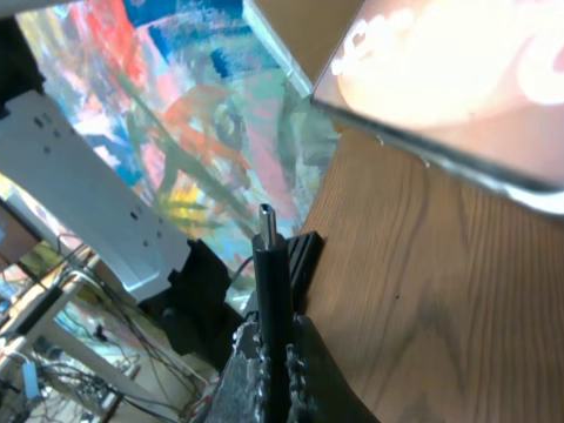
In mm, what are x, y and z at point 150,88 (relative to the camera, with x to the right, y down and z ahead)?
(-340, -319, 972)

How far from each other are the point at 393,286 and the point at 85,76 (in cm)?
100.1

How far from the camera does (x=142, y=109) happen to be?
103.1 cm

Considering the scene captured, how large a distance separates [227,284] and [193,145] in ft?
2.407

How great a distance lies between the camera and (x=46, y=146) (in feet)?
0.947

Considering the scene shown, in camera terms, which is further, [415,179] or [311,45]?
[311,45]

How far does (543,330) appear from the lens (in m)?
0.288

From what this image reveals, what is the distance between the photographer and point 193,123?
100.7 cm

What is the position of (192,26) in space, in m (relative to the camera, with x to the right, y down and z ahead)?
(-0.197, -0.405, 0.822)

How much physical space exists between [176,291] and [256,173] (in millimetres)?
721

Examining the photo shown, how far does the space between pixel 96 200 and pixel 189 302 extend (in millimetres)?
126

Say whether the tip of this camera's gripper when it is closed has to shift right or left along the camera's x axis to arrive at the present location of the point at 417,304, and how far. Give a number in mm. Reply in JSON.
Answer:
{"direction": "right", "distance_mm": 135}

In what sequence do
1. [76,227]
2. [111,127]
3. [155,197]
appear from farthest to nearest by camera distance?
[155,197], [111,127], [76,227]

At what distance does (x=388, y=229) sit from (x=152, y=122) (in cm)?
79.9

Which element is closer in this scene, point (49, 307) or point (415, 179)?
point (415, 179)

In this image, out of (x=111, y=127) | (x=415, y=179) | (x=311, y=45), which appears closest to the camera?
(x=415, y=179)

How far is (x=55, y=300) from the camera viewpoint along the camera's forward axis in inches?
51.36

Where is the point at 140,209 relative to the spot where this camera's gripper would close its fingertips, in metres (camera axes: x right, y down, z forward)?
(-0.125, -0.036, 0.247)

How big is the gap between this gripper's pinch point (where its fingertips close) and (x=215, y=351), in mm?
312

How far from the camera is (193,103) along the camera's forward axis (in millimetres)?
962

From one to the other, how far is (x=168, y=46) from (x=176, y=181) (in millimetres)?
431

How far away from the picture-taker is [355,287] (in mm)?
450

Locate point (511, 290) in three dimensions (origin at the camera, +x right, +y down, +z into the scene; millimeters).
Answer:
(194, 67, 327)

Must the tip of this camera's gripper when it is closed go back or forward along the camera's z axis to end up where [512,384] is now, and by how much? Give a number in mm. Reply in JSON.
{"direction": "forward", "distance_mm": 179}

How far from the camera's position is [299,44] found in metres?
0.769

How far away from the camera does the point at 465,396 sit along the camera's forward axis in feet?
0.941

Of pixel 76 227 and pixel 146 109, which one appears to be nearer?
pixel 76 227
